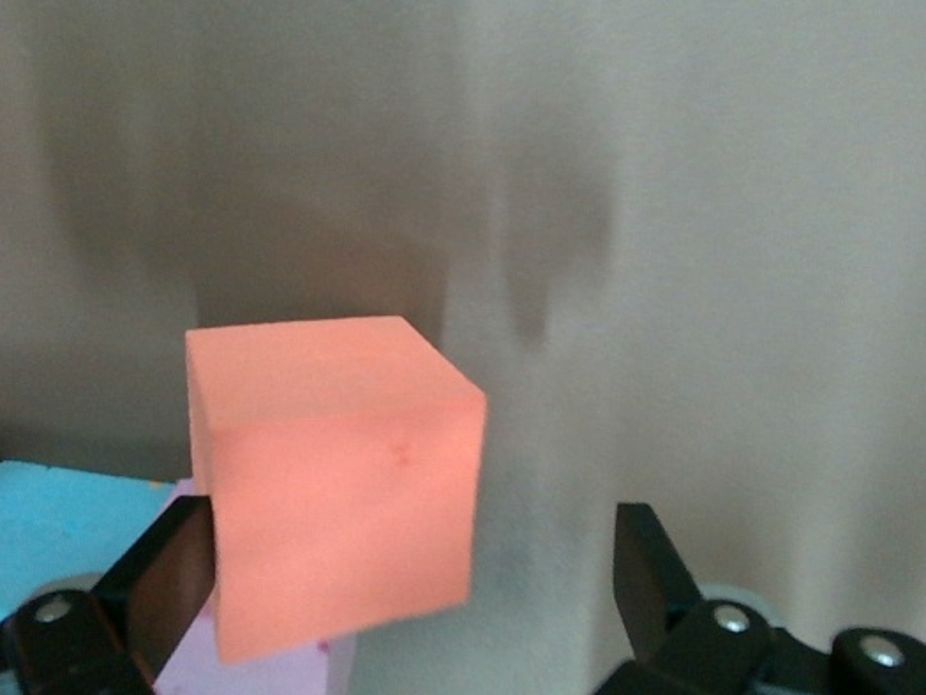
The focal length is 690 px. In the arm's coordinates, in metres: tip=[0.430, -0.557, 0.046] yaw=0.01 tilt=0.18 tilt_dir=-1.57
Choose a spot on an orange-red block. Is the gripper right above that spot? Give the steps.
Orange-red block: pixel (339, 493)
Where the gripper would land: (415, 537)
Error right in the image ≈ -0.016 m
Error up in the image ≈ 0.017 m
Image right, in the arm's axes = (cos(yaw), sin(yaw)) = (cos(0.01), sin(0.01)) = (1.000, 0.010)
Image up, in the arm's axes = (-sin(yaw), cos(yaw)) = (-0.010, 1.000)
Move = error right × image right + error up × image up = -0.016 × (1.000, 0.010) + 0.017 × (-0.010, 1.000) = (-0.016, 0.017) m
Target = tip + move = (0.430, -0.557) + (-0.016, 0.017) = (0.414, -0.540) m
Distance to move = √((-0.016)² + 0.017²) = 0.023 m
Lined up (within 0.02 m)? 0.023 ≥ 0.02, so no
